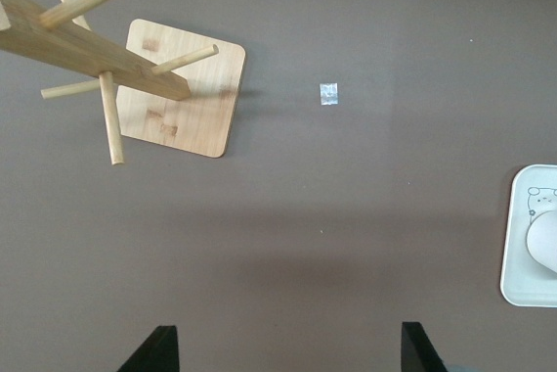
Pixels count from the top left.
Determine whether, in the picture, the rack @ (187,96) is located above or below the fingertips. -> Above
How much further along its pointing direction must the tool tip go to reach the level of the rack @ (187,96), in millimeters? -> Around 379mm
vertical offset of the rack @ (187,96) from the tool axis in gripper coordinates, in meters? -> Up: 0.159m
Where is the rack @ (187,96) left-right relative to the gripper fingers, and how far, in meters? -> Left: 0.170m
